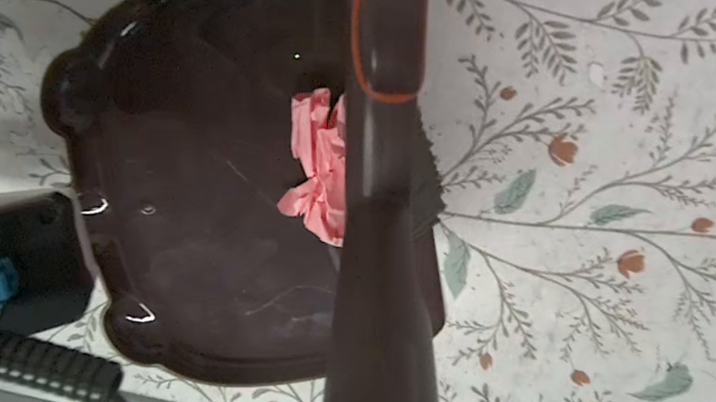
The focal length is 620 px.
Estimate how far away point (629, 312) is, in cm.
27.5
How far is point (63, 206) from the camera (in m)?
0.169
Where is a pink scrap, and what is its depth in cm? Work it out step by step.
Position in the image: (312, 147)
Edges: (310, 231), (318, 89)
Apparent span = √((318 − 310)² + (231 − 89)²) = 142 px
Actual span ≈ 5.4 cm
Distance = focal length × actual span ÷ apparent span = 620 × 5.4 ÷ 142 = 23.6 cm
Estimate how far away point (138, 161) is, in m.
0.256
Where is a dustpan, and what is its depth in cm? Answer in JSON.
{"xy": [190, 241], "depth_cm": 26.3}
